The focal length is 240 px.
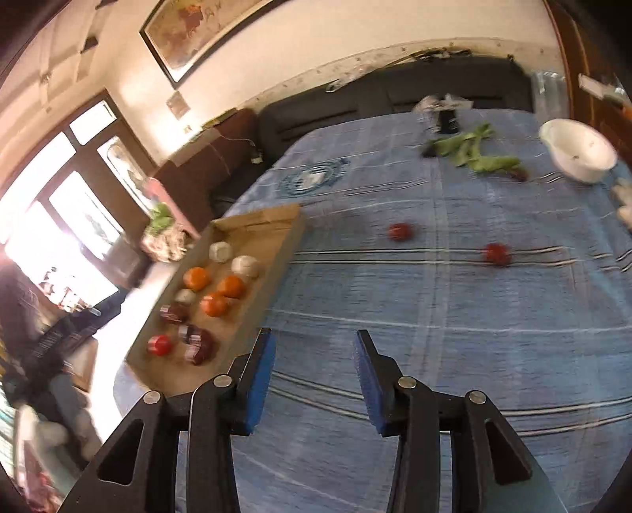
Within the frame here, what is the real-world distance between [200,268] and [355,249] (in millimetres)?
227

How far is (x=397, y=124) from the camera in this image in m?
0.49

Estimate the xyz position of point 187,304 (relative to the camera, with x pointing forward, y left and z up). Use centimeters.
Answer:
(33.0, 18.9, -4.9)

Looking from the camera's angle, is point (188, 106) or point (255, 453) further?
point (188, 106)

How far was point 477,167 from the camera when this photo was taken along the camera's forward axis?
10.31 inches

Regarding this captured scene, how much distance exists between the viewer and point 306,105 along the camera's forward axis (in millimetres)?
1246

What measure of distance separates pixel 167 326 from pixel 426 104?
41.84 inches

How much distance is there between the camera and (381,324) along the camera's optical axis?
20.2cm

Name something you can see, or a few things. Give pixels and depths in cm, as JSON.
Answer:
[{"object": "blue cloth", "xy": [454, 336], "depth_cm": 16.5}]

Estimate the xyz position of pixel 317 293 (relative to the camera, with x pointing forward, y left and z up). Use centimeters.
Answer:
(25.7, -0.6, -2.3)

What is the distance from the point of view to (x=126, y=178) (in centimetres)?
236.8

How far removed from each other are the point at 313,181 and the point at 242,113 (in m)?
1.62

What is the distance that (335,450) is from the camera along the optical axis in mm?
145

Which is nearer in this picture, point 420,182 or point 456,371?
point 456,371

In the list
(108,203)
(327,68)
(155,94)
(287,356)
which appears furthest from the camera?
(108,203)

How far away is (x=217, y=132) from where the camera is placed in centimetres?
140.2

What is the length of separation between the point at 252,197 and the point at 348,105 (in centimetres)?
104.5

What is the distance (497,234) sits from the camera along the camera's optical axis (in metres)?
0.20
